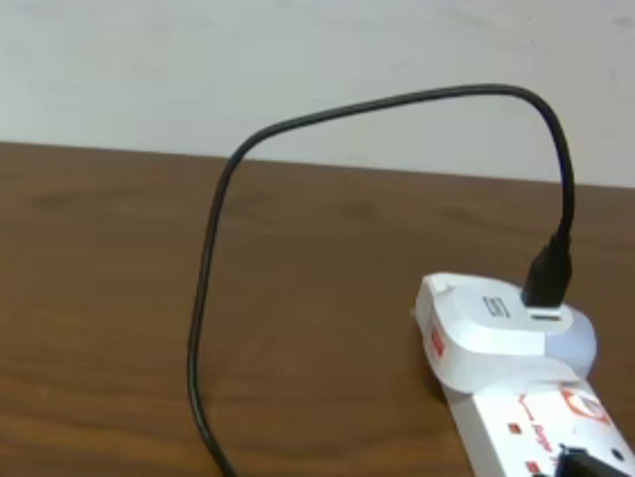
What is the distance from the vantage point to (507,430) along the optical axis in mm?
325

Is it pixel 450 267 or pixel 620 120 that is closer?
pixel 450 267

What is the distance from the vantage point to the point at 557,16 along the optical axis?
0.60m

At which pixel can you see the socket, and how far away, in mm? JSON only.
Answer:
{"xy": [525, 417], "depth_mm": 330}

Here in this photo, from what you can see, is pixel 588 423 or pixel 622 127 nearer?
pixel 588 423

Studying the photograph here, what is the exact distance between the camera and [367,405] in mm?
365

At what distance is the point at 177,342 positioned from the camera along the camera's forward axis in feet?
1.26

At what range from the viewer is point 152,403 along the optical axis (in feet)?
1.12

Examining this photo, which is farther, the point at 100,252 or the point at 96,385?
the point at 100,252

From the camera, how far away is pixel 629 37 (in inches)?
24.33

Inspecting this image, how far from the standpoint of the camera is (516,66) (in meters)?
0.62

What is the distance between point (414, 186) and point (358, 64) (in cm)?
10.6

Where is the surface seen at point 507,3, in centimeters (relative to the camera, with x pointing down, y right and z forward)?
(-17.5, 13.6, 59.3)

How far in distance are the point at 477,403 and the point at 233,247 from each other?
19.8 cm

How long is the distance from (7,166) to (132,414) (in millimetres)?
303

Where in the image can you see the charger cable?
[197,326]

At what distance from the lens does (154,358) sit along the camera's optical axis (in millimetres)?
371

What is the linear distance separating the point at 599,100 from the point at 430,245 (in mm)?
219

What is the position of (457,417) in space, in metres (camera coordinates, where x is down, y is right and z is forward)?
(0.084, 0.064, 0.363)
